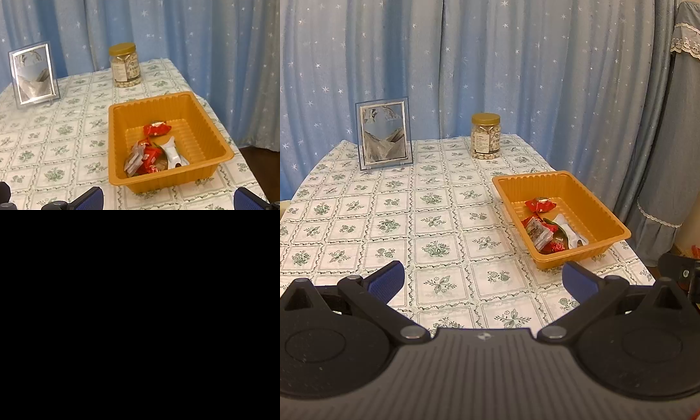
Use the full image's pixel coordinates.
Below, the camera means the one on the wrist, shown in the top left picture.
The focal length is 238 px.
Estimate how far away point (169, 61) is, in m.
0.972
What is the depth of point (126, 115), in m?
0.582
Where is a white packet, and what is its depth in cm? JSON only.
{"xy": [174, 155], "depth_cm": 46.5}
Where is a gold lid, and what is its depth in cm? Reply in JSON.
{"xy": [122, 49], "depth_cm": 73.7}
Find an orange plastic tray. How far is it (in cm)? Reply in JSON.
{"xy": [203, 121], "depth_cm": 50.2}
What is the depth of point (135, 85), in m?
0.795
